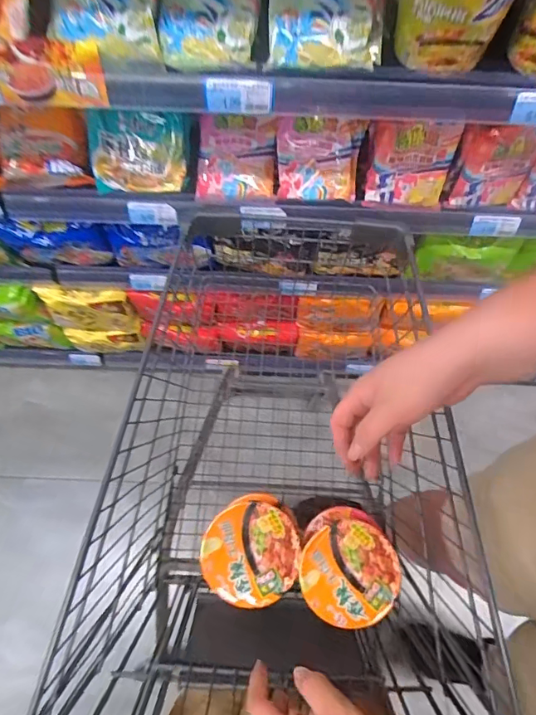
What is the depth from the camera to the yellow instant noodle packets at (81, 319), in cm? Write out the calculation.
Edge pixels: (32, 286), (143, 347)
Actual size across the line of sight: about 30.7 cm
Apparent size = sqrt((143 - 32)^2 + (347 - 286)^2) = 127 px
Focal length: about 470 px
Depth = focal length * actual size / apparent size = 470 * 30.7 / 127 = 113.6 cm
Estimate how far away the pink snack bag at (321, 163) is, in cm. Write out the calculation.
Edge pixels: (276, 128), (367, 128)
Actual size across the line of sight: about 14.7 cm
Apparent size = 367 - 276 = 91 px
Depth = focal length * actual size / apparent size = 470 * 14.7 / 91 = 75.9 cm
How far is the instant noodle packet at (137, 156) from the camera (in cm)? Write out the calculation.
Edge pixels: (88, 151), (187, 151)
Actual size across the line of sight: about 15.5 cm
Apparent size = 187 - 88 = 99 px
Depth = focal length * actual size / apparent size = 470 * 15.5 / 99 = 73.6 cm
